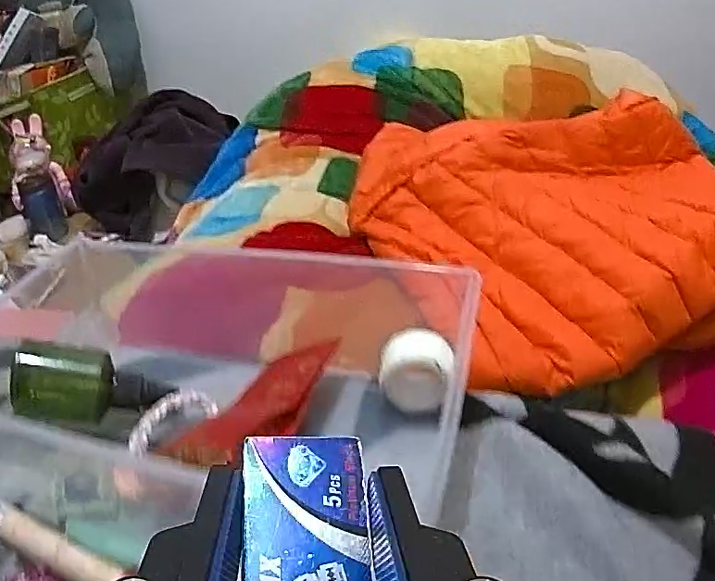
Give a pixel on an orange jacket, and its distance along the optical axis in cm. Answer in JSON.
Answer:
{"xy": [570, 231], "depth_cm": 49.2}

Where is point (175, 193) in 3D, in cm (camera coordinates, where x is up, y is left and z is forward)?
(18.3, 32.9, 100.4)

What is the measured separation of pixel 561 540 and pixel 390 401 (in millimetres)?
124

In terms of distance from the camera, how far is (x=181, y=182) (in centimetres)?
99.1

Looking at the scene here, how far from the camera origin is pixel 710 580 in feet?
0.63

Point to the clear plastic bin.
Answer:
(459, 323)

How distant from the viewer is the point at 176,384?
33.1 centimetres

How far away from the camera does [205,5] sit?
1657 mm

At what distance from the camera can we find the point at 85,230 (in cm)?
109.9

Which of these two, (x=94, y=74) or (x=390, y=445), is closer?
(x=390, y=445)

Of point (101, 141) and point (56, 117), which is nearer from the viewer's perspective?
point (101, 141)

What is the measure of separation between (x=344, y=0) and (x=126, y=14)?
0.72 m

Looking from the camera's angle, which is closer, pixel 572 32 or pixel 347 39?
pixel 572 32

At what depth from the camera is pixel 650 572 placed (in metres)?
0.20

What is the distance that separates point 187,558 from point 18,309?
0.27 meters

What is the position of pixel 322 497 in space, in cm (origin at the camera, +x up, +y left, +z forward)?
(-4.2, 0.7, 11.2)

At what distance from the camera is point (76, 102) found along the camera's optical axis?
1.60m

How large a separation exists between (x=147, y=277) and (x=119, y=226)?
79.5cm

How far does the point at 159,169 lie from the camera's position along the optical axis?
3.147ft
